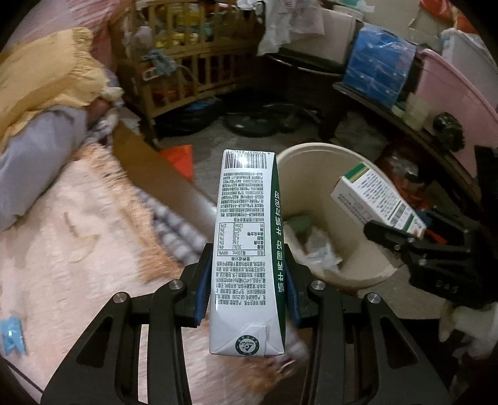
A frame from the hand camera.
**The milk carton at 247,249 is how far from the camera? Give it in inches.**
Approximately 3.7 in.

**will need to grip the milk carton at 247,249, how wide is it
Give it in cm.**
That'd be about 3.5 cm.

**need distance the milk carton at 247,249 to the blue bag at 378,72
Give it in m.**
0.933 m or so.

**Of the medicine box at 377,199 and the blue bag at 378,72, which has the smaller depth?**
The medicine box, it seems.

